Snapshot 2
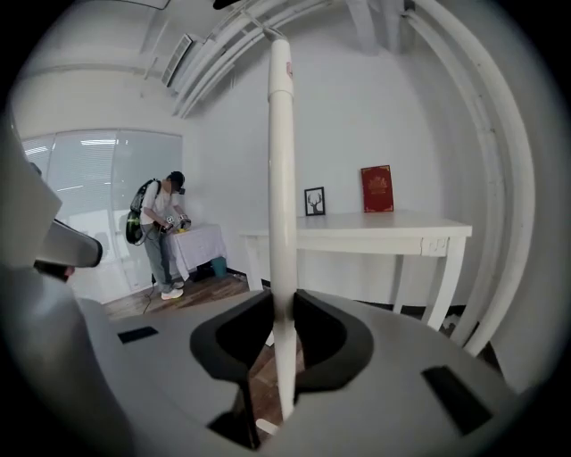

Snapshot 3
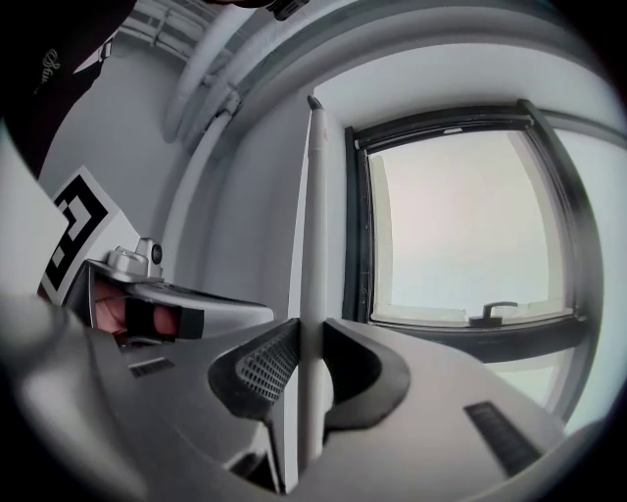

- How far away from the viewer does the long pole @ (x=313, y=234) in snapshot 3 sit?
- Measured from the camera, the long pole @ (x=313, y=234) in snapshot 3 is 0.12 m away.
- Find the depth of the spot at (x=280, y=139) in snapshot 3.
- The depth of the spot at (x=280, y=139) in snapshot 3 is 0.43 m.
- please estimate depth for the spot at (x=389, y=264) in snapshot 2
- The camera is separated from the spot at (x=389, y=264) in snapshot 2 by 0.71 m.
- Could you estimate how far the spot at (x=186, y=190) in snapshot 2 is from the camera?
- As far as I can tell, the spot at (x=186, y=190) in snapshot 2 is 1.85 m from the camera.
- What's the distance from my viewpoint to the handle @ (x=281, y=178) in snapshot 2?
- From the lens, the handle @ (x=281, y=178) in snapshot 2 is about 0.10 m away.
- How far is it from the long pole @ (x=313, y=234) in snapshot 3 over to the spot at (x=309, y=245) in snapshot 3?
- The Euclidean distance from the long pole @ (x=313, y=234) in snapshot 3 to the spot at (x=309, y=245) in snapshot 3 measures 0.01 m.
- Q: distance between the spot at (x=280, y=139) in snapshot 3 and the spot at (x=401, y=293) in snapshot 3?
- As the crow flies, the spot at (x=280, y=139) in snapshot 3 to the spot at (x=401, y=293) in snapshot 3 is 0.67 m.
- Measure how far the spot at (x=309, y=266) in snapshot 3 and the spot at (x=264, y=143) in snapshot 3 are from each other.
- The actual distance between the spot at (x=309, y=266) in snapshot 3 and the spot at (x=264, y=143) in snapshot 3 is close to 0.63 m.
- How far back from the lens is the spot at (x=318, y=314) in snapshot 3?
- In camera coordinates, the spot at (x=318, y=314) in snapshot 3 has a depth of 0.10 m.
